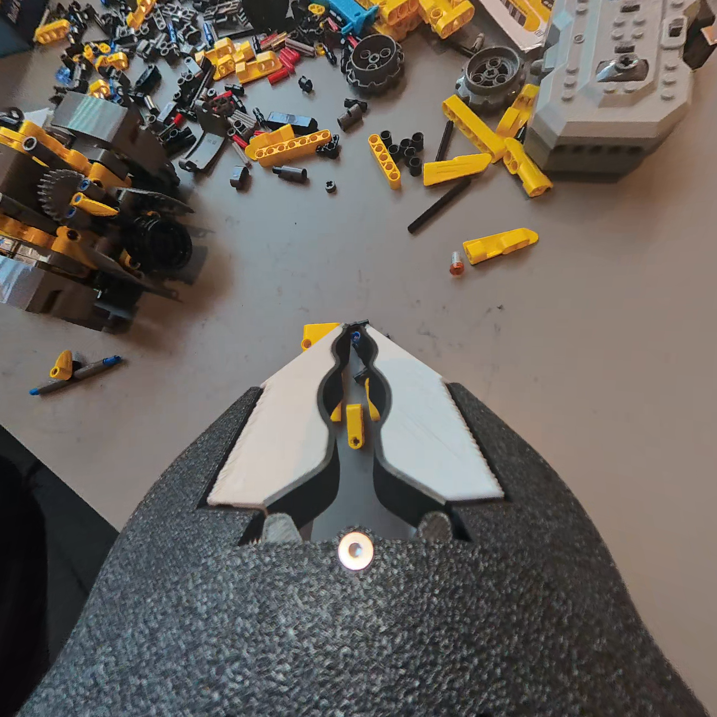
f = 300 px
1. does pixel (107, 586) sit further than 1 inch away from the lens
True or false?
true
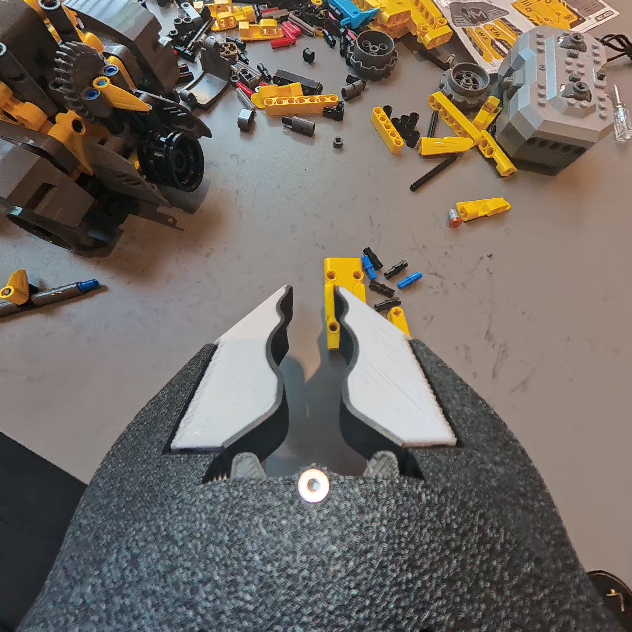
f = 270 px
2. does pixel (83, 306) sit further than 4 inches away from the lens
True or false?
true
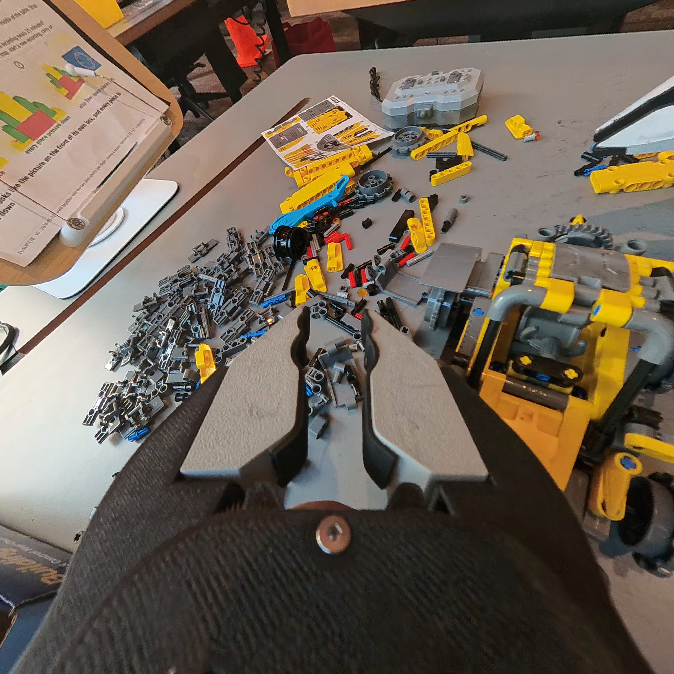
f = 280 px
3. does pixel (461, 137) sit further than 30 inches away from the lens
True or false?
false
